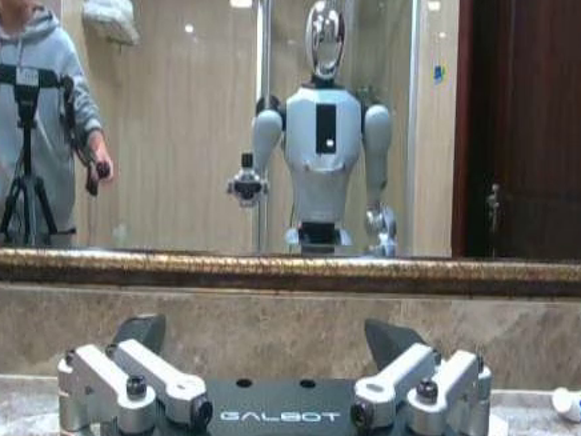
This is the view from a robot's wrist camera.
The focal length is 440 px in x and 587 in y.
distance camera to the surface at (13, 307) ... 0.758 m
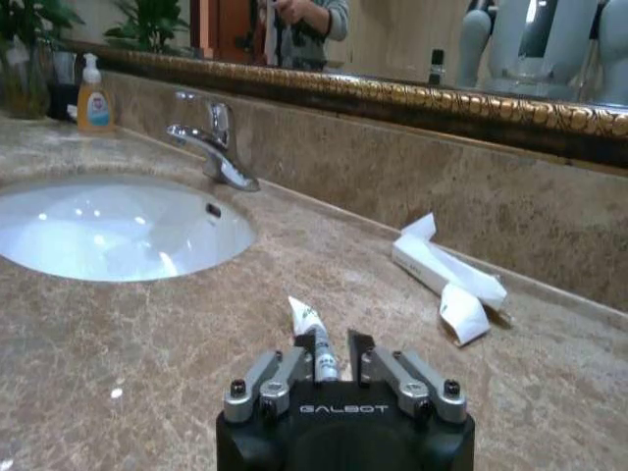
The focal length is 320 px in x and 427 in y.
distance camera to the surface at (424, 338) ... 0.311 m
